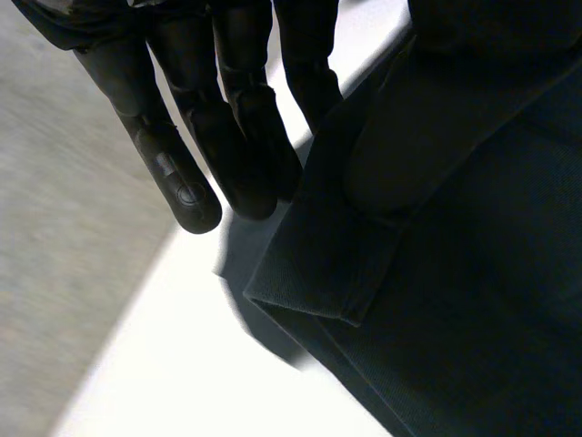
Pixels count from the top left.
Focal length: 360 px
**What is the distance between the camera and the spot at pixel (x=124, y=129)? Round it.**
26 inches

**hey which is further back, the spot at pixel (x=294, y=415) or the spot at pixel (x=336, y=66)**
The spot at pixel (x=336, y=66)

**Check whether the spot at pixel (x=58, y=186) lies at a greater depth than the spot at pixel (x=179, y=293). (yes/no)**
Yes

**What's the 3D distance the spot at pixel (x=98, y=273) to the spot at pixel (x=336, y=66)? Round it.**
22 inches

**What distance is the spot at pixel (x=8, y=263) from the camera at? Round it.**
23 inches

**How far from the camera would you say the spot at pixel (x=98, y=273) is? Round it.**
26 inches

